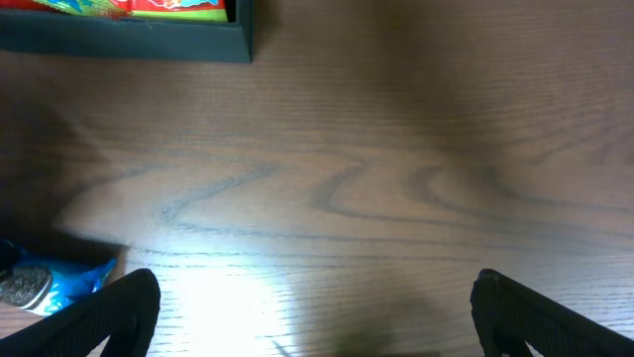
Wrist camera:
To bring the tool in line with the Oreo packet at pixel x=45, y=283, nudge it left.
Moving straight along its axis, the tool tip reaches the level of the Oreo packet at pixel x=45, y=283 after 110 mm.
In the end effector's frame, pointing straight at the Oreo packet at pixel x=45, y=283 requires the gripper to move down.
